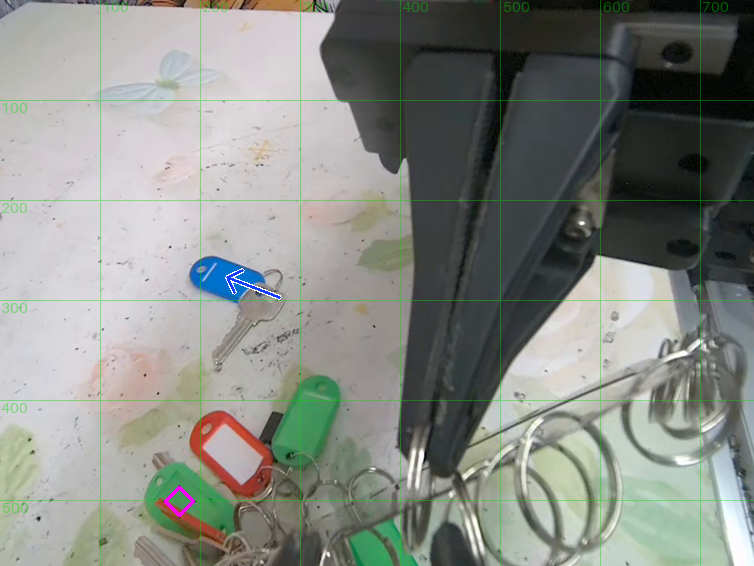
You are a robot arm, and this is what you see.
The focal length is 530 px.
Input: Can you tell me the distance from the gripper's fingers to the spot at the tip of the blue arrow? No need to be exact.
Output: 244 millimeters
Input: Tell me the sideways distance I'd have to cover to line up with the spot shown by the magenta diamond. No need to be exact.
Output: left: 79 millimeters
